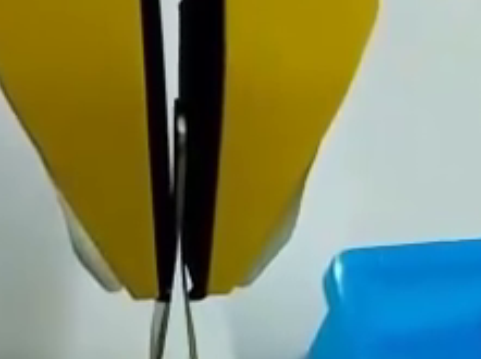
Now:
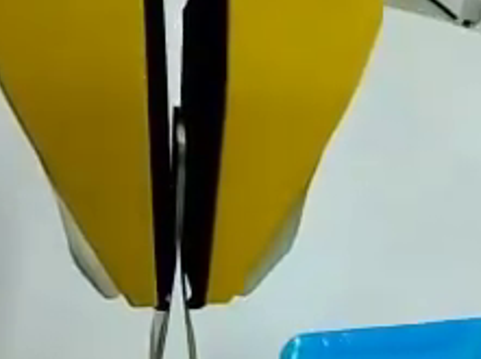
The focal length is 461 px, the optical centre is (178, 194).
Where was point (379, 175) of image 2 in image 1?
[416, 103]
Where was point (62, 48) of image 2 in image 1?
moved
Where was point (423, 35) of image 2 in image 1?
out of view
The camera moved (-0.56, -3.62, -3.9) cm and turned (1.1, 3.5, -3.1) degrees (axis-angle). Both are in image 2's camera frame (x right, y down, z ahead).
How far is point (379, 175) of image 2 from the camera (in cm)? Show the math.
In image 1: (416, 103)
Lens distortion: too large to triangulate
Depth by eye ≈ 35.3 cm
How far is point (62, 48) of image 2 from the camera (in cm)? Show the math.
In image 1: it moved, so can't triangulate
Depth by eye ≈ 5.1 cm
